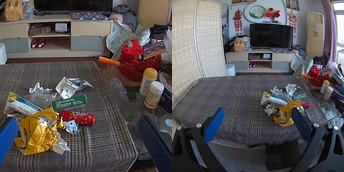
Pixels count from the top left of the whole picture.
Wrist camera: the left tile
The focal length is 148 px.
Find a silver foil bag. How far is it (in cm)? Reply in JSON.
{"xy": [70, 85], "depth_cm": 48.1}
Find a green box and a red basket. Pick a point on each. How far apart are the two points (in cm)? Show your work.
Green box: pixel (69, 102), depth ≈ 39.0 cm
Red basket: pixel (137, 61), depth ≈ 55.0 cm
Difference in the image plane ≈ 29.1 cm
Depth difference = 55.0 − 39.0 = 16.0 cm
Distance = √(difference in the image plane² + depth difference²) = √(29.1² + 16.0²) = 33.2 cm
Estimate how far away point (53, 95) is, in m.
0.42
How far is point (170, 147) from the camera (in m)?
0.07
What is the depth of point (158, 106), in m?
0.46
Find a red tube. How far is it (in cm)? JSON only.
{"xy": [79, 117], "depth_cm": 38.5}
